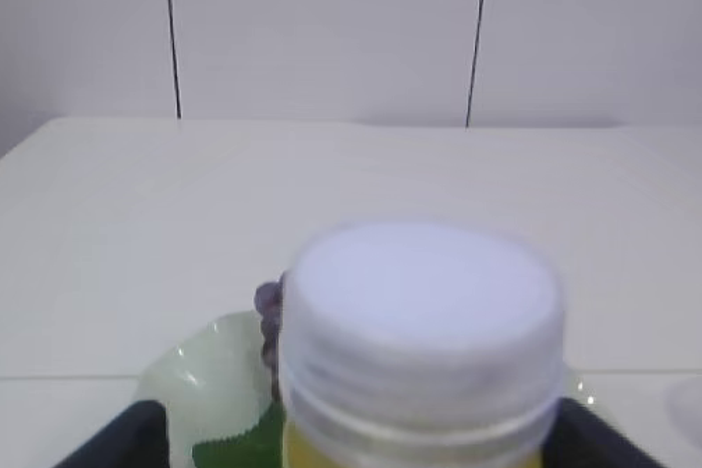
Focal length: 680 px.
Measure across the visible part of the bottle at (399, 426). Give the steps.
Actual size ≈ 3.9 cm
Opposite edges: (287, 419), (545, 436)
Size in the image = √((545 - 287)² + (436 - 419)²) = 259 px
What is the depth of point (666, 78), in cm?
92.2
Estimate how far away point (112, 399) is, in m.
0.387
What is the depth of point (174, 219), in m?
0.624
